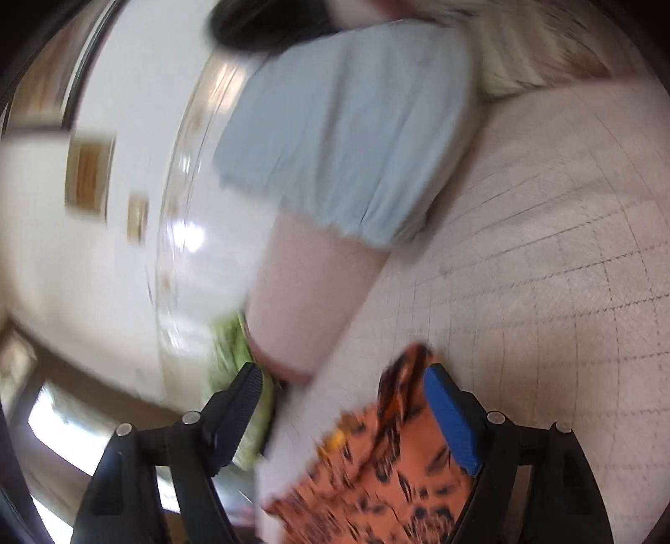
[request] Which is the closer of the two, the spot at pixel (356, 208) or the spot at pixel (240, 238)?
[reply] spot at pixel (356, 208)
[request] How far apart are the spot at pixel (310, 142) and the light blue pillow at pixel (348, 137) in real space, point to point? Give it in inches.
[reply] 2.4
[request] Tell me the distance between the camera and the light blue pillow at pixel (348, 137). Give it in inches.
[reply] 10.9
